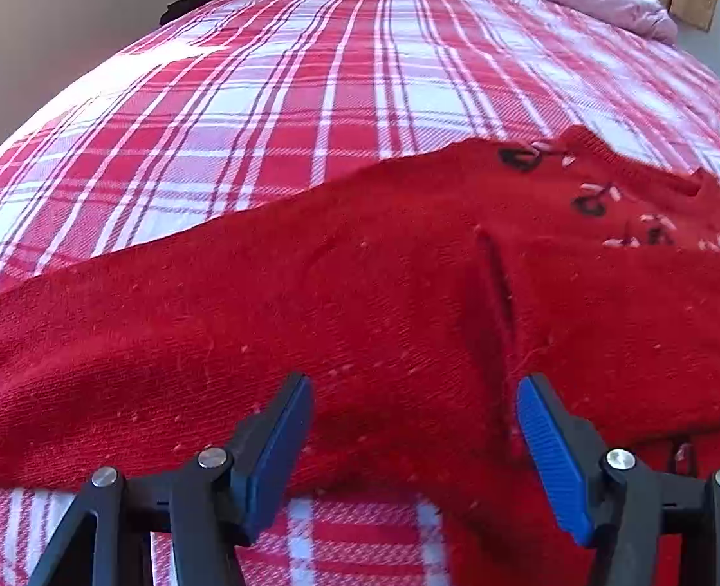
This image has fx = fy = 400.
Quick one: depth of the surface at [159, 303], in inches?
6.3 in
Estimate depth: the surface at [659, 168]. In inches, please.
9.0 in
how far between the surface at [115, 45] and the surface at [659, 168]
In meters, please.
1.925 m
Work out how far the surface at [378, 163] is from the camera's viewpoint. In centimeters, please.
22.2 cm
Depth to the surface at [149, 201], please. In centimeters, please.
21.7 cm
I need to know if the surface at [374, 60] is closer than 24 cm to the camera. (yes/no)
No
